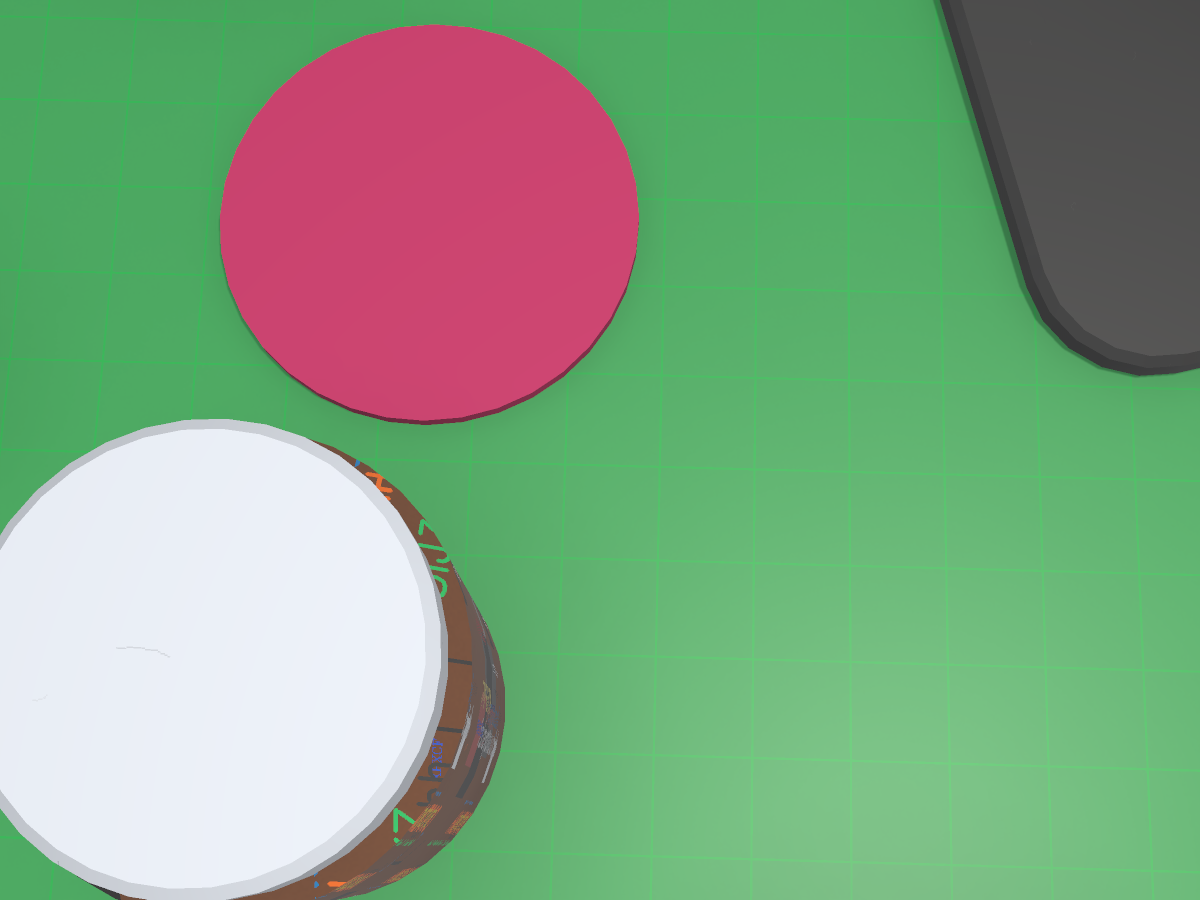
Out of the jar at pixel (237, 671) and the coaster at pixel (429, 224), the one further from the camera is the coaster.
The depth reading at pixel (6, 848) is 342 mm.
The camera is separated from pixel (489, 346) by 360 mm.
